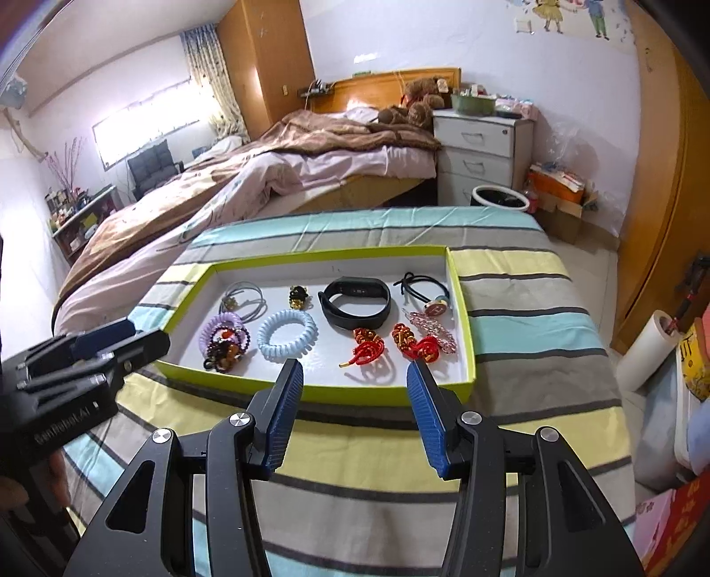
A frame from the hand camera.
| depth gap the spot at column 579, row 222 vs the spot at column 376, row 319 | 0.731 metres |
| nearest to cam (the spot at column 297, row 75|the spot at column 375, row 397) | The spot at column 375, row 397 |
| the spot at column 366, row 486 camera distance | 0.142 metres |
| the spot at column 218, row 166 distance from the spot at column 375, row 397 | 1.800 metres |
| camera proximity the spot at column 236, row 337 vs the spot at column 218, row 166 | The spot at column 236, row 337 |
